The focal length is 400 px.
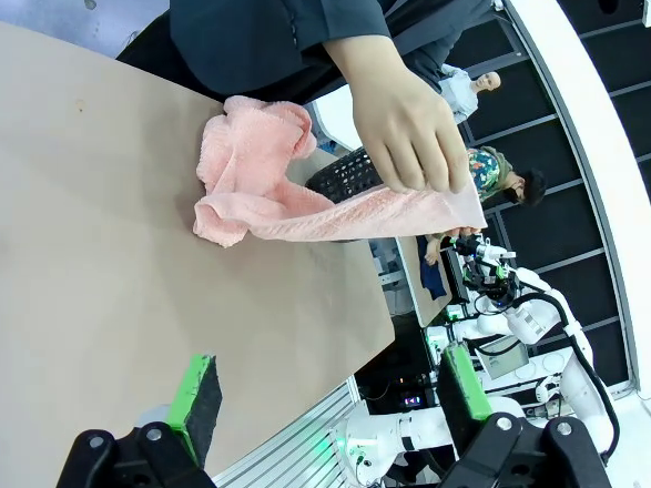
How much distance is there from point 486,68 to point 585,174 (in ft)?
6.06

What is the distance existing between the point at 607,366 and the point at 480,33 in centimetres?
458.5

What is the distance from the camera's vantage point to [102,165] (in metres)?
0.44

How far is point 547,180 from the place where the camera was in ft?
14.22

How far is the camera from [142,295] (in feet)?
1.47

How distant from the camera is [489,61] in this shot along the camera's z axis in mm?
4562

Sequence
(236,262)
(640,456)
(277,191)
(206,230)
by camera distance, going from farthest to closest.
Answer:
(640,456) > (277,191) > (236,262) > (206,230)

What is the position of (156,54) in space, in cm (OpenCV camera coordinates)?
(-33.0, -37.1, 68.1)

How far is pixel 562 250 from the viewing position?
4.26 metres

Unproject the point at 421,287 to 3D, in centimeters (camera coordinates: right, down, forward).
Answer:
(54.5, 24.7, 222.0)

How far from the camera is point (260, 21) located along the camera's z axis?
615 mm

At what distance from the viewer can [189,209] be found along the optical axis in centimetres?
56.9

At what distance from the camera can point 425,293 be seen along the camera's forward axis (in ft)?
7.39

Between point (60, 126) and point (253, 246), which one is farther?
point (253, 246)

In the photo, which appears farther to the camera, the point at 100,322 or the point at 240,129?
the point at 240,129

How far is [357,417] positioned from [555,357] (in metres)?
4.09

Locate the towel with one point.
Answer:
[266,193]

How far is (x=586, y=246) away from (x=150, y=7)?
4909 millimetres
